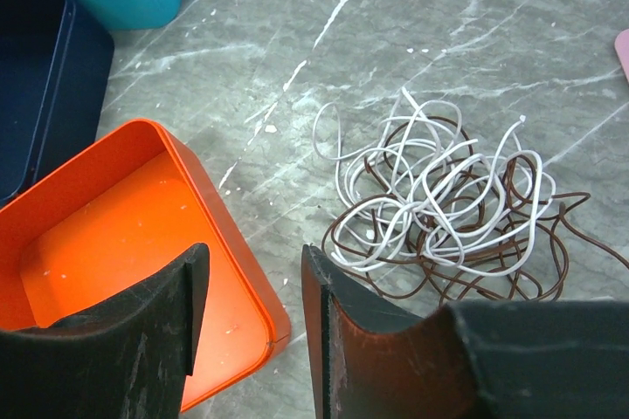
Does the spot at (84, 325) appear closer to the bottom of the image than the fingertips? yes
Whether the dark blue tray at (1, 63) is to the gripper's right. no
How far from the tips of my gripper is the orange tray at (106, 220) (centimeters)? roughly 20.9 centimeters
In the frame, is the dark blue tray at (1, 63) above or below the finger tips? above
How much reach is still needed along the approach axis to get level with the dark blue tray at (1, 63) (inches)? roughly 10.9 inches
